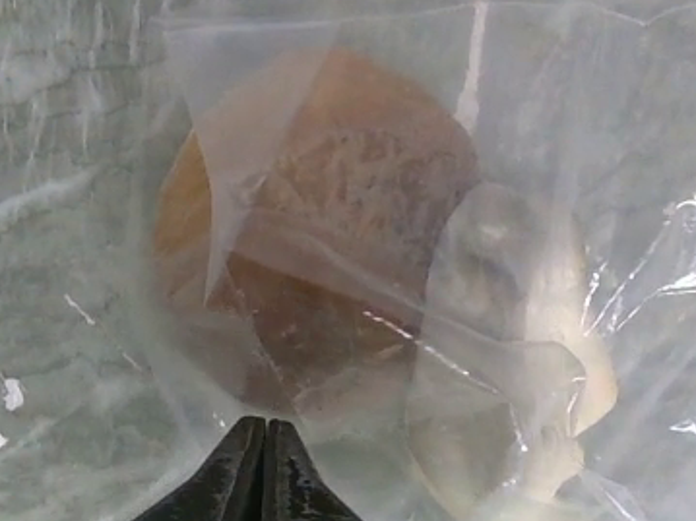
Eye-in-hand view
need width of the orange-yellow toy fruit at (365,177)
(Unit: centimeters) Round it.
approx. 6 cm

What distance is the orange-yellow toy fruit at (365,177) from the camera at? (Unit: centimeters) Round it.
approx. 16 cm

